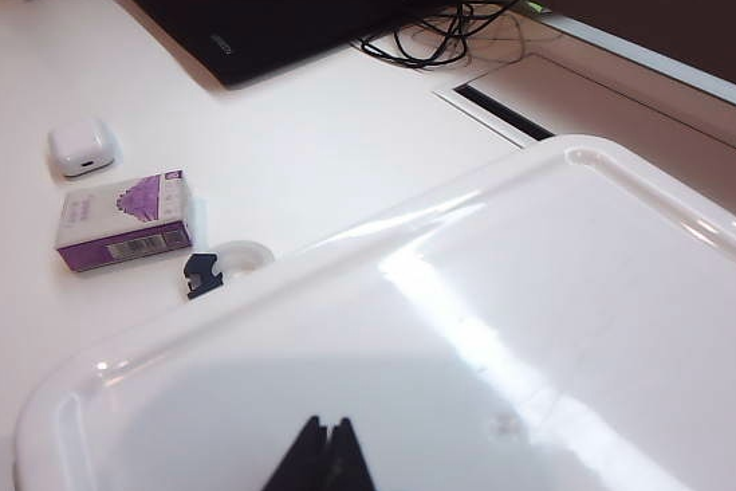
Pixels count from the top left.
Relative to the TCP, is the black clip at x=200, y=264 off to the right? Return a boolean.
False

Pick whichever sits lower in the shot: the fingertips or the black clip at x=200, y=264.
The fingertips.

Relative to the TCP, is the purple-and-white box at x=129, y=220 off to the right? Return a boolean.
False

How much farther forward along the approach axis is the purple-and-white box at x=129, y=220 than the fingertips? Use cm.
About 27.5 cm.

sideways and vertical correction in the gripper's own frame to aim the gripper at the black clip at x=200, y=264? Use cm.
Left: 11.5 cm, down: 15.2 cm.

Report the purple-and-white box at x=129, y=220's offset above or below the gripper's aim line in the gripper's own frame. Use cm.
Down: 13.9 cm.

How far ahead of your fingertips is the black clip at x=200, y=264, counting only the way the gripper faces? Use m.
About 0.245 m.

